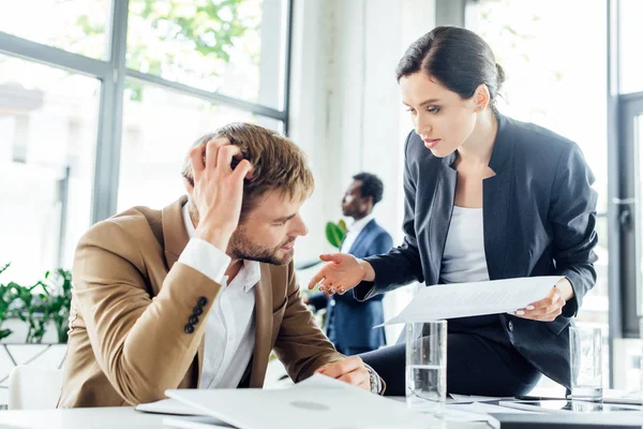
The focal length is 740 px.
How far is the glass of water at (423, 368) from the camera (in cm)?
101.9
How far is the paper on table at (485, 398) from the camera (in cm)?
131.0
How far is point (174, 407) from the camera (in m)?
0.95
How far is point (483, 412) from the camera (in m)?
1.05
